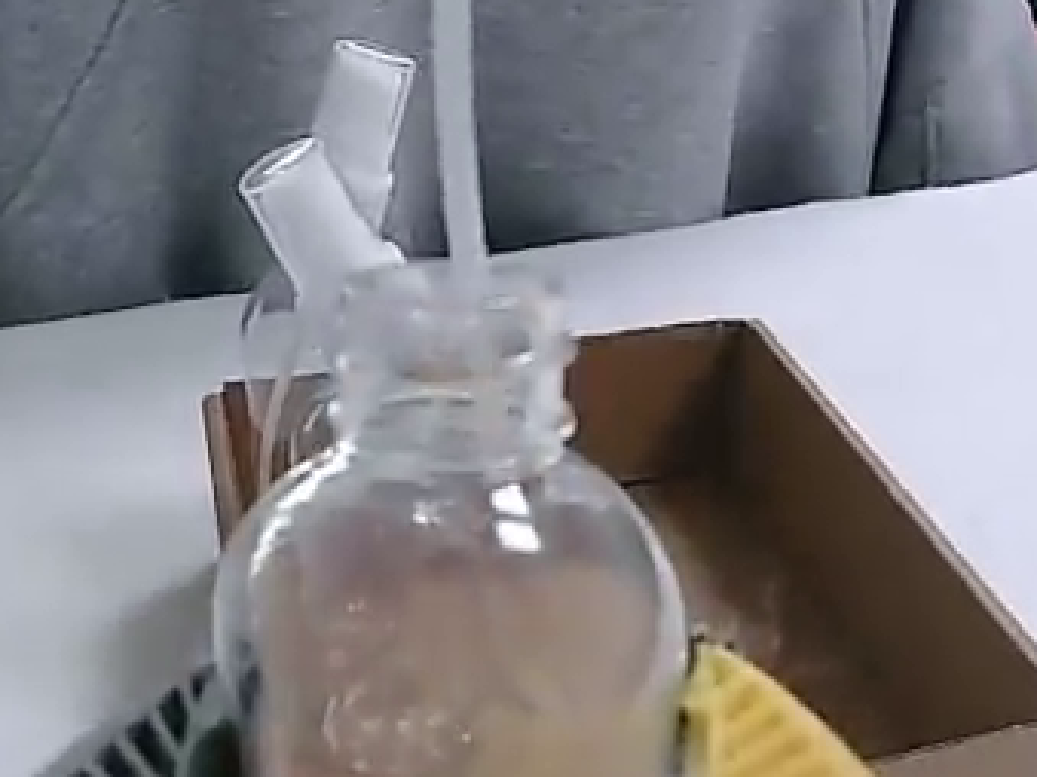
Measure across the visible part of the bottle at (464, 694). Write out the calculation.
True span ~ 3.8 cm
Edge pixels: (230, 694), (680, 694)
Span in pixels = 680 - 230 = 450 px
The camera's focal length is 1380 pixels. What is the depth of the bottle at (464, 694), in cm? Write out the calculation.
Depth = focal length * true span / span in pixels = 1380 * 3.8 / 450 = 11.7 cm
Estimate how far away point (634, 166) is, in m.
0.51
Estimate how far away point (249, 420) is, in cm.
34.2
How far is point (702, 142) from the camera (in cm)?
51.2
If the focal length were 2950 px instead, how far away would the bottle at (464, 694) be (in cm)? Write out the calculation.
Depth = focal length * true span / span in pixels = 2950 * 3.8 / 450 = 24.9 cm
